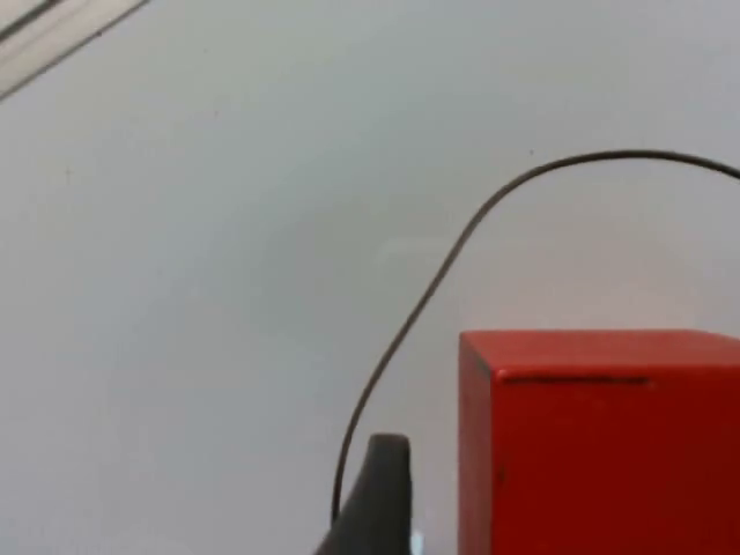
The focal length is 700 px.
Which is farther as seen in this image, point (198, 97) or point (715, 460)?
point (198, 97)

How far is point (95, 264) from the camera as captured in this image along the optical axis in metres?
0.152

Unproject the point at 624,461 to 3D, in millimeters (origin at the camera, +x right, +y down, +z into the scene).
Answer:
(35, 23, 97)

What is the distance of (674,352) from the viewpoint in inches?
4.40

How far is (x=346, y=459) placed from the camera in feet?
0.500

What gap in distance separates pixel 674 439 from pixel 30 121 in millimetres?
137

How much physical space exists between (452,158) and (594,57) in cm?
3.6

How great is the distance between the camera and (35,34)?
0.150m

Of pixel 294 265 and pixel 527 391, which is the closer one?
pixel 527 391

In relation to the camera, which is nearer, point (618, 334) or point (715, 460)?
point (715, 460)

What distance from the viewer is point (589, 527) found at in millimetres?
98

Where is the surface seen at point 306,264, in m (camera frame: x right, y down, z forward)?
(-0.013, -0.007, 0.151)

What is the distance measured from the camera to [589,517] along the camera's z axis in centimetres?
9.8

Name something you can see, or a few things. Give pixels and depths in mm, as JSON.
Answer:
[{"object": "red cube", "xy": [596, 439], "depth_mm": 97}]

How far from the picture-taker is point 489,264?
0.490 ft

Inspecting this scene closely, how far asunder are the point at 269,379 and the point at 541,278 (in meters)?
0.062

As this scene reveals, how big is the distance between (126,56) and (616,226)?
0.357 feet

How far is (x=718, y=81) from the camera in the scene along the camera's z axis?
0.147 m
